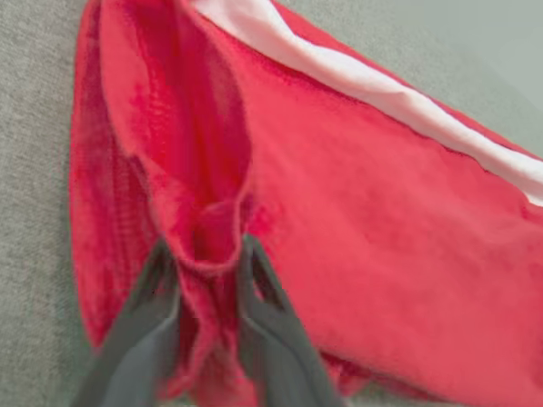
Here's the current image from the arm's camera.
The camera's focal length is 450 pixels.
1. Distance of point [83, 161] relative to point [438, 68]? [mm] Roughly is fine. Leave out the unit.
293
2. Distance of point [497, 12] relative to point [467, 19]? [mm] Roughly is fine. Leave out the unit.
48
3. Distance of point [23, 154] relative to point [29, 110]? [mm] Roughly is fine. Leave out the unit.
15
4. Distance of point [438, 68] from the lens? [mm] Roughly is fine. Leave out the unit.
343
